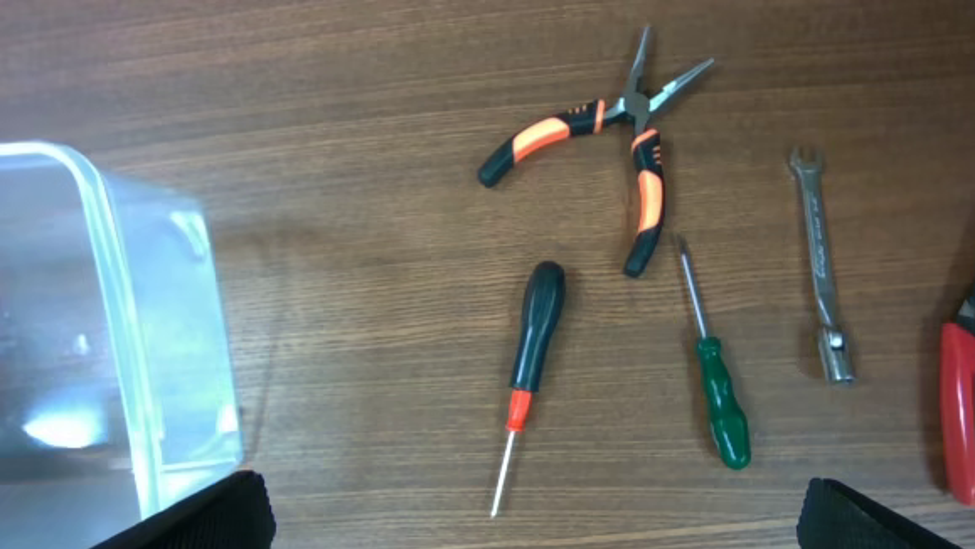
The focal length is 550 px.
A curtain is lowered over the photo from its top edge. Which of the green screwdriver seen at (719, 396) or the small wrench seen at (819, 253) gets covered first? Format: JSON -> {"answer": "the small wrench"}
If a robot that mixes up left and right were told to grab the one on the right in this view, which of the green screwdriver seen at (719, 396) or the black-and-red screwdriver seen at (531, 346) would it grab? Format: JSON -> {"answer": "the black-and-red screwdriver"}
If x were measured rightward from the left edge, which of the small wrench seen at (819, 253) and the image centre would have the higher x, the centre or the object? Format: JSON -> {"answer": "the object"}
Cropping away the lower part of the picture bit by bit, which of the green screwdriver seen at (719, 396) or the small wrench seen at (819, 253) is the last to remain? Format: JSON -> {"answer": "the small wrench"}
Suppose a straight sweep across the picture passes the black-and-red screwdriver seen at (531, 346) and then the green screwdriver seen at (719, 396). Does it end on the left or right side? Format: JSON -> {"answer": "right"}
